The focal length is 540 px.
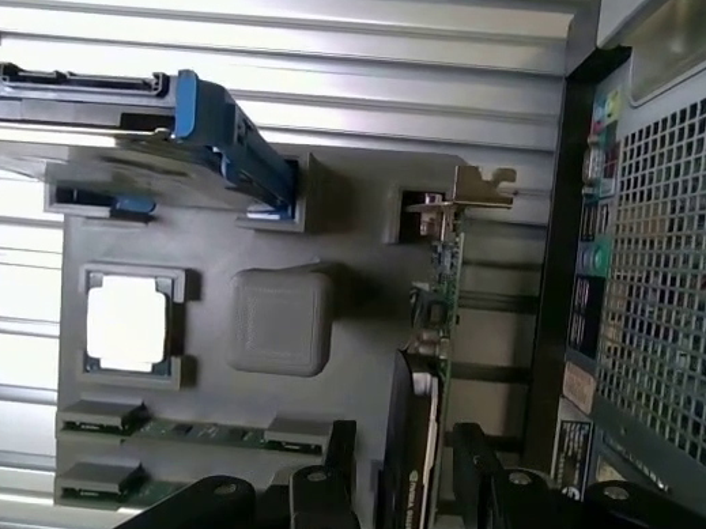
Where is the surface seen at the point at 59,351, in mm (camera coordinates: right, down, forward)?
(-166, 50, 303)

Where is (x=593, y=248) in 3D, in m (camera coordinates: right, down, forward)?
(0.114, -0.008, 0.250)

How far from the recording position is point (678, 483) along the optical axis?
0.523ft

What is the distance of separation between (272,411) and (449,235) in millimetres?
150

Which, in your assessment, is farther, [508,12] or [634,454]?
[508,12]

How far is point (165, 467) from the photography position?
0.30 meters

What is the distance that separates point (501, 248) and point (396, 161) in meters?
0.07

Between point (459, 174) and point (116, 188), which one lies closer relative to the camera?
point (459, 174)

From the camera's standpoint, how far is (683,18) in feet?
0.73

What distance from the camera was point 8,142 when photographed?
150 mm

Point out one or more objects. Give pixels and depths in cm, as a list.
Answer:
- computer case (694, 271): 16.4 cm
- gpu (416, 448): 21.5 cm

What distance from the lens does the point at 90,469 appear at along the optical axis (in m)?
0.29

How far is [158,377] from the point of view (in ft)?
0.95

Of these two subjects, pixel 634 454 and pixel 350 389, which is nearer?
pixel 634 454

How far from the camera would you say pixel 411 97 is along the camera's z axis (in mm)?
294

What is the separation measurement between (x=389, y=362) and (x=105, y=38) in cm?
23.9

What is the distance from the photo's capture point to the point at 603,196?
0.24 m

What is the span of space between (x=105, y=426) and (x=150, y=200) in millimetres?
122
